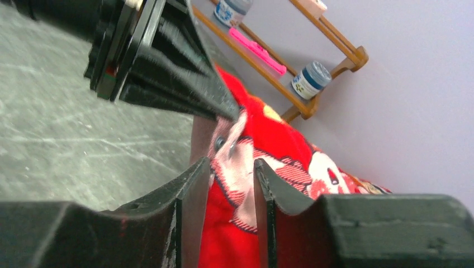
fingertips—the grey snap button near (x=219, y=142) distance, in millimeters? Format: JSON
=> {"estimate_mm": 29}
